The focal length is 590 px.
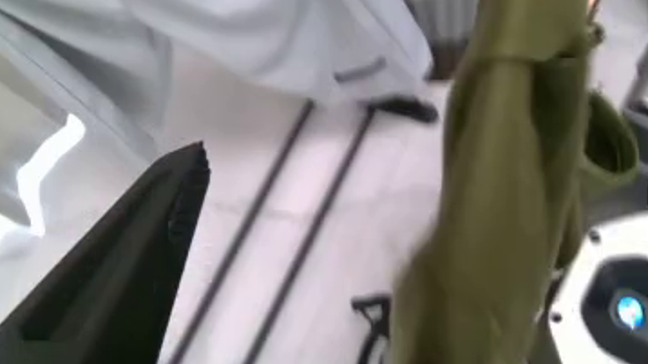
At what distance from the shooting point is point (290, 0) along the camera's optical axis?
800 millimetres

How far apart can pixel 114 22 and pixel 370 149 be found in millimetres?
626

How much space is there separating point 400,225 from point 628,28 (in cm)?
66.7

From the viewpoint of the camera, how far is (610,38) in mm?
1206

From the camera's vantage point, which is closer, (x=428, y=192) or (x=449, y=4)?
(x=449, y=4)

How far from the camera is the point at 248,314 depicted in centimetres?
118.2

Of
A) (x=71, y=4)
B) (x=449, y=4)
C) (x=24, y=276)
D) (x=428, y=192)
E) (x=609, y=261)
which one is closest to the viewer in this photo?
(x=609, y=261)

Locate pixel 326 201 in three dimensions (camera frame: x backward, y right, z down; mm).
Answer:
(-1233, 10, 42)

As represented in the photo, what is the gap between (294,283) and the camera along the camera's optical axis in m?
1.183

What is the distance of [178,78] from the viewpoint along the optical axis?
142.8 cm

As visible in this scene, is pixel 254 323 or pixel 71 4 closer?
pixel 71 4

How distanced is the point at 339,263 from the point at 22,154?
0.798 metres

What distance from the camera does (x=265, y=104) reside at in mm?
1354

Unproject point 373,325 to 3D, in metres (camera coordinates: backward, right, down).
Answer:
(-1.106, 0.098, 0.272)

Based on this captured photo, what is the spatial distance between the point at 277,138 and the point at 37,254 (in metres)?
0.604

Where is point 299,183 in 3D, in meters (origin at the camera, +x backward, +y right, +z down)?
(-1.265, -0.047, 0.004)

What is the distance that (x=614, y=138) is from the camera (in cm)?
26.0

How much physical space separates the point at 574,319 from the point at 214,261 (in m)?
0.973

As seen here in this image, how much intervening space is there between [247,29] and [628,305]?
61.5cm

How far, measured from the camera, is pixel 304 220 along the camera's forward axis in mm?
1230

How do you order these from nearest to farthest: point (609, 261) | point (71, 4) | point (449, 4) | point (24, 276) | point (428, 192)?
point (609, 261) < point (71, 4) < point (449, 4) < point (428, 192) < point (24, 276)

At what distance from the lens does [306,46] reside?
0.914m

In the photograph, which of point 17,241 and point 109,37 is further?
point 17,241
